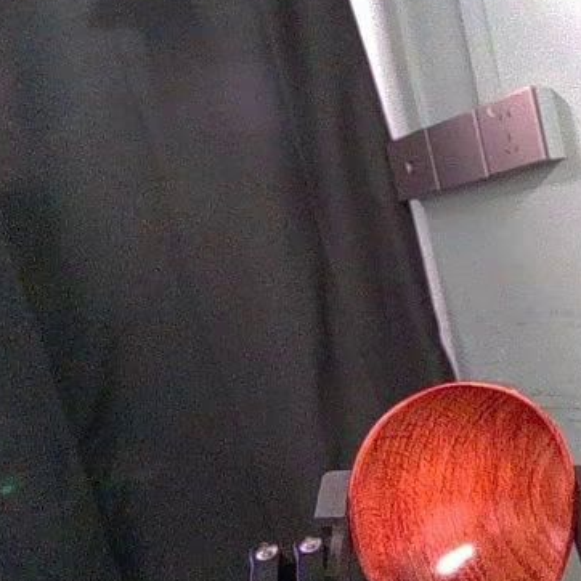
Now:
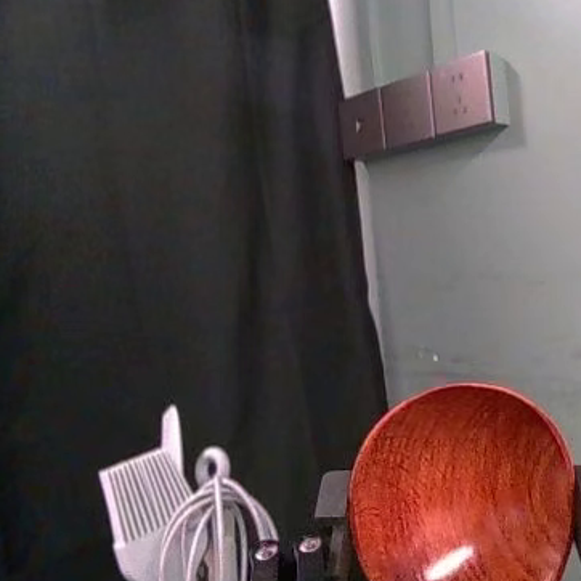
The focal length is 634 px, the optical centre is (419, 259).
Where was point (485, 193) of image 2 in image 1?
[547, 227]
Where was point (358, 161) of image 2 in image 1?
[414, 201]
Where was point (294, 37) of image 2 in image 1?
[334, 85]
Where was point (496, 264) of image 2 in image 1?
[566, 298]
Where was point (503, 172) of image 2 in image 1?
[563, 206]
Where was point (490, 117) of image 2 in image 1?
[543, 154]
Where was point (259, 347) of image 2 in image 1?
[339, 398]
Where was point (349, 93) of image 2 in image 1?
[396, 136]
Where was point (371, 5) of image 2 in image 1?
[407, 41]
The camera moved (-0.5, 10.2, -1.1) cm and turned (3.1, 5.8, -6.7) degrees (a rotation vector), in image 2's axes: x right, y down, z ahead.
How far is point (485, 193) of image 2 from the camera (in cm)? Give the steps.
In image 1: (547, 227)
Lens distortion: small
With the camera's turn undone = (547, 227) rotated by (-3.1, -5.8, 6.7) degrees = (482, 273)
Disparity in y = 273 − 193 = 80 px
Pixels from centre = 273 − 259 = 14 px
Depth = (focal length × move down − pixels from centre × move ahead) / disparity = (634 × 10.2 − 14 × (-1.1)) / 80 = (6466.8 − (-15.4)) / 80 = 6482.2 / 80 = 81.0 cm
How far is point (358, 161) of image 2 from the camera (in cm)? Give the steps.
In image 1: (414, 201)
Lens distortion: small
With the camera's turn undone = (414, 201) rotated by (-3.1, -5.8, 6.7) degrees = (355, 231)
Disparity in y = 231 − 161 = 70 px
Pixels from centre = 231 − 259 = -28 px
Depth = (focal length × move down − pixels from centre × move ahead) / disparity = (634 × 10.2 − (-28) × (-1.1)) / 70 = (6466.8 − 30.8) / 70 = 6436 / 70 = 91.9 cm
